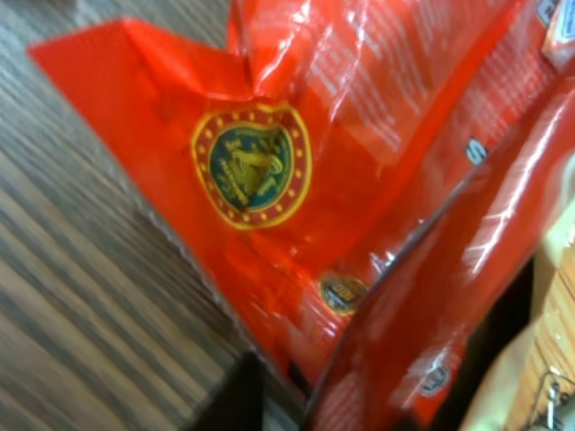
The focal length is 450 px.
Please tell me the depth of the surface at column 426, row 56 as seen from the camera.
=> About 8.8 cm from the camera.
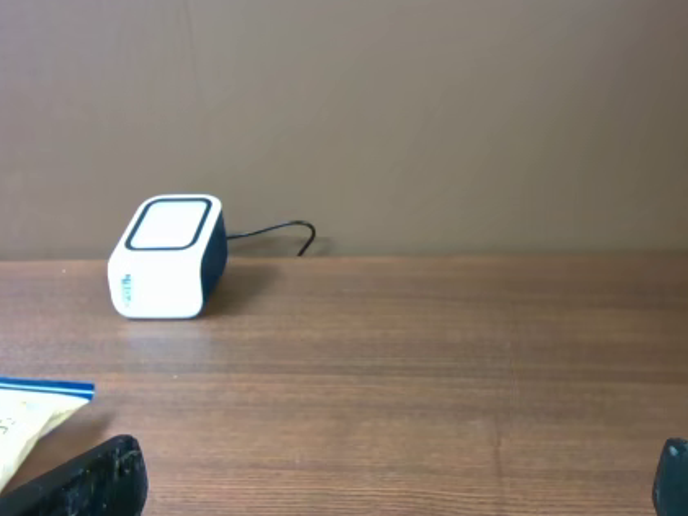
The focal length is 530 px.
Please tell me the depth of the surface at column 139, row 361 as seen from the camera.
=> About 46.3 cm from the camera.
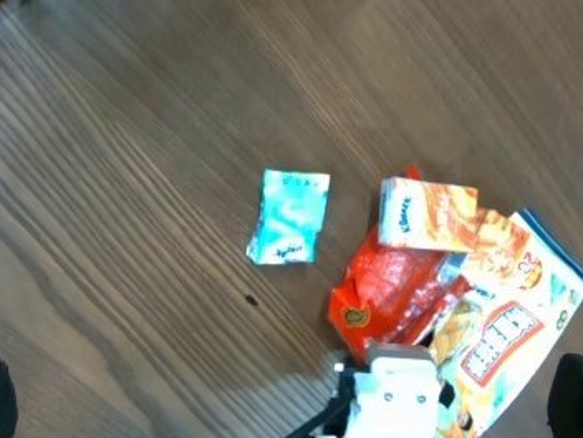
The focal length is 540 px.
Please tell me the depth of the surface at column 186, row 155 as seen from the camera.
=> About 39.9 cm from the camera.
